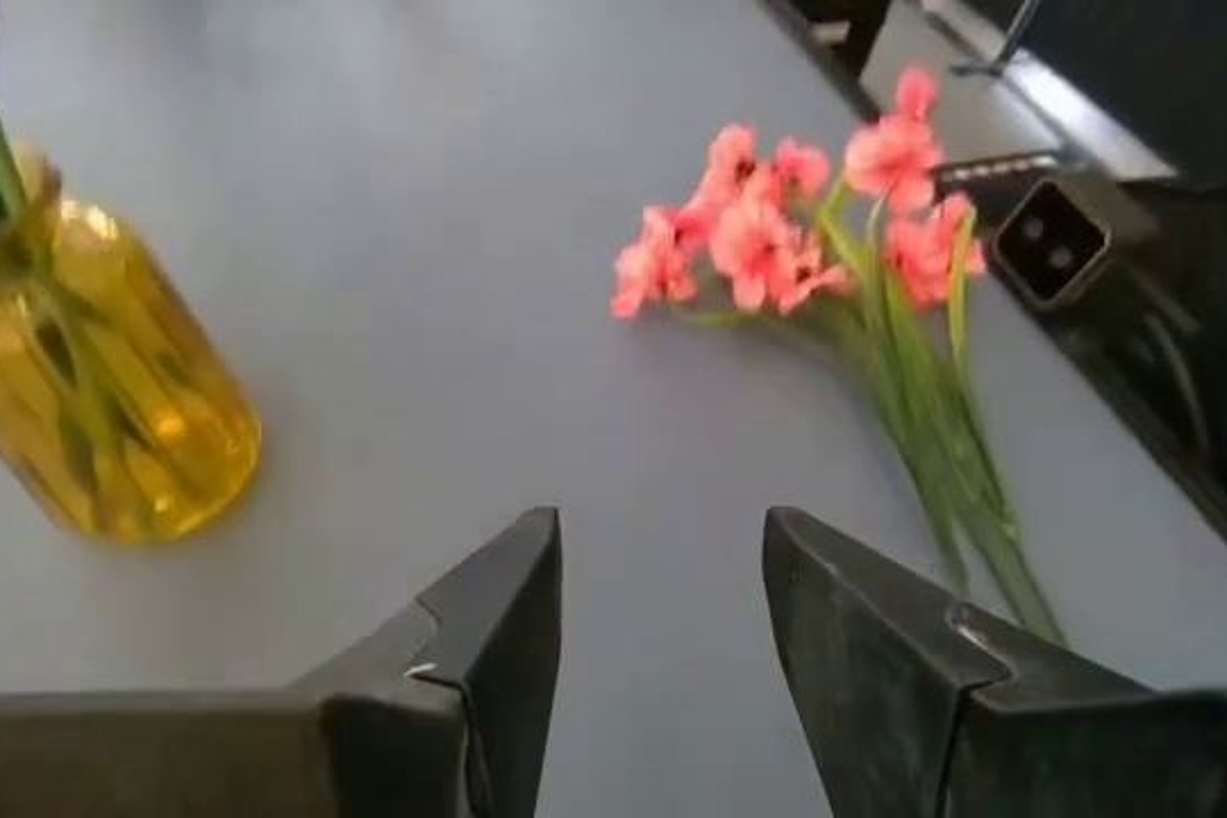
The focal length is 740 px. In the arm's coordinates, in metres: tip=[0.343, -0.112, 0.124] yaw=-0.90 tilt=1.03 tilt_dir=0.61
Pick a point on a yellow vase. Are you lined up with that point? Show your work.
Yellow vase: at (67, 348)
Where the gripper would land if it went straight down: (588, 764)
Gap right in the image ≈ -0.134 m
Gap up in the image ≈ 0.068 m
Image right, in the arm's axes = (cos(yaw), sin(yaw)) = (cos(-0.90), sin(-0.90)) = (0.622, -0.783)
Image up, in the arm's axes = (-sin(yaw), cos(yaw)) = (0.783, 0.622)
Move = gap right × image right + gap up × image up = -0.134 × (0.622, -0.783) + 0.068 × (0.783, 0.622) = (-0.030, 0.147) m
Target = tip + move = (0.343, -0.112) + (-0.030, 0.147) = (0.313, 0.035) m
Distance to move = √((-0.030)² + 0.147²) = 0.150 m
Lined up (within 0.02 m)? 0.150 ≥ 0.02, so no
